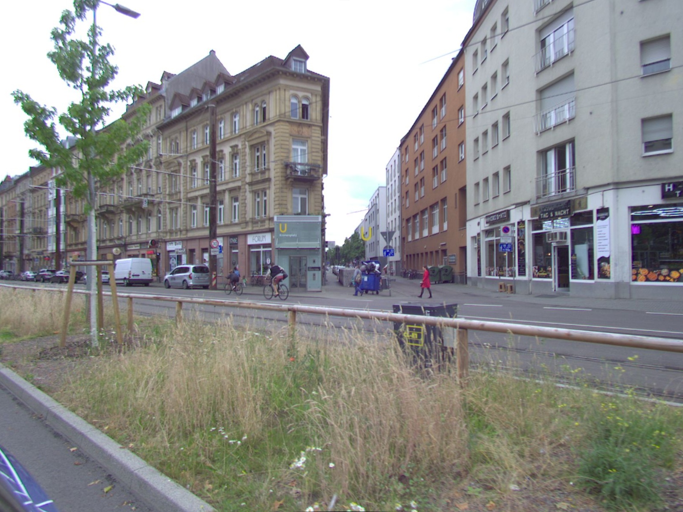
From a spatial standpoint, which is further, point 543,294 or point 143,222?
point 143,222

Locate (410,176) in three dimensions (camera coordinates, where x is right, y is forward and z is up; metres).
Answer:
(8.28, 50.66, 9.16)

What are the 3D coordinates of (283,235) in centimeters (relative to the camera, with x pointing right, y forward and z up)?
(-348, 2548, 118)

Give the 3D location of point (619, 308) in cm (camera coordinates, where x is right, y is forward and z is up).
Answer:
(944, 1436, -173)

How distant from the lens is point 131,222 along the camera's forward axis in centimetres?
4886

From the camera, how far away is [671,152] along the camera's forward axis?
15560 mm

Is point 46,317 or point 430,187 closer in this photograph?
point 46,317

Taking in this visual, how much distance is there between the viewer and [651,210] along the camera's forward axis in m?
18.4

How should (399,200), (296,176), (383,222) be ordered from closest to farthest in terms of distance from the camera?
(296,176) < (399,200) < (383,222)

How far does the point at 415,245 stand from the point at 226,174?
22517 mm

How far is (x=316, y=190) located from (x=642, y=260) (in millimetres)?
20888

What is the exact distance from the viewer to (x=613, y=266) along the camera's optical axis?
54.9ft

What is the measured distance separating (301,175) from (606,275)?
21.6 metres

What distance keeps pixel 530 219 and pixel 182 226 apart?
31356mm

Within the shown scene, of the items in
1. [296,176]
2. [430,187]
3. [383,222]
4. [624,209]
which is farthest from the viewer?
[383,222]

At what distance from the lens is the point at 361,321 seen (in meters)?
11.3

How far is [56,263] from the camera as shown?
223 ft

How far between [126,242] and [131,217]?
10.1 feet

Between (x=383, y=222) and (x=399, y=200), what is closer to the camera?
(x=399, y=200)

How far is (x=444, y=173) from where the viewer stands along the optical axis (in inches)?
1461

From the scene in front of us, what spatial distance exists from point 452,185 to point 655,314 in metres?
23.6

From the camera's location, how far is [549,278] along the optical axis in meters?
20.3

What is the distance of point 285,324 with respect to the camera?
10.9 m
